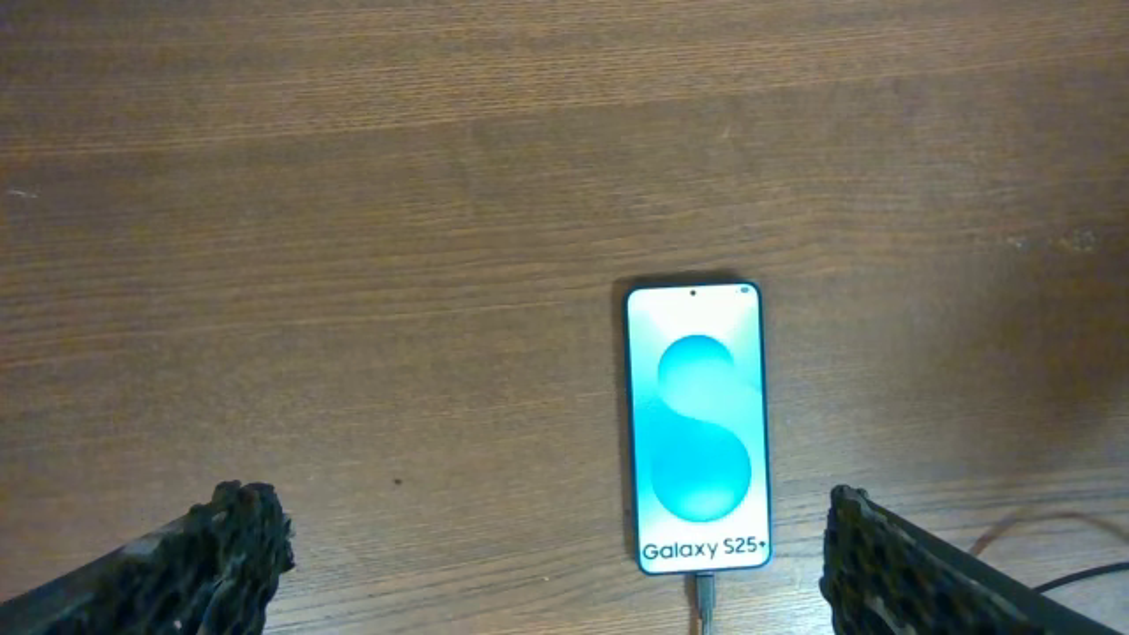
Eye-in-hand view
Q: How wide do my fingers need to spread to hold the phone? Use inches. Round it.
A: 3 inches
